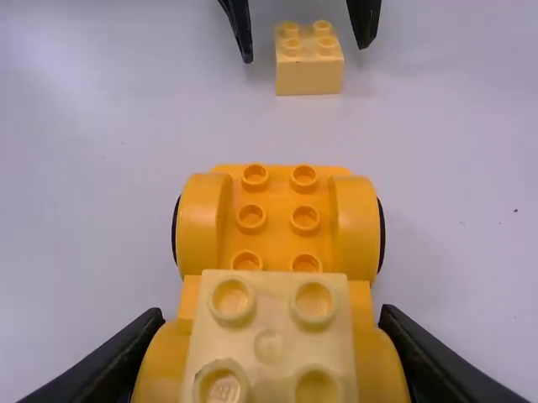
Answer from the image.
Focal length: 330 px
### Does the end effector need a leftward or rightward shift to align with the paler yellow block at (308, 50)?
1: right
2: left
1

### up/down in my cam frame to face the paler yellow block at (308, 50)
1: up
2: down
1

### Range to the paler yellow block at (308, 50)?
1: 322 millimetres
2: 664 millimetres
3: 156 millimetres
3

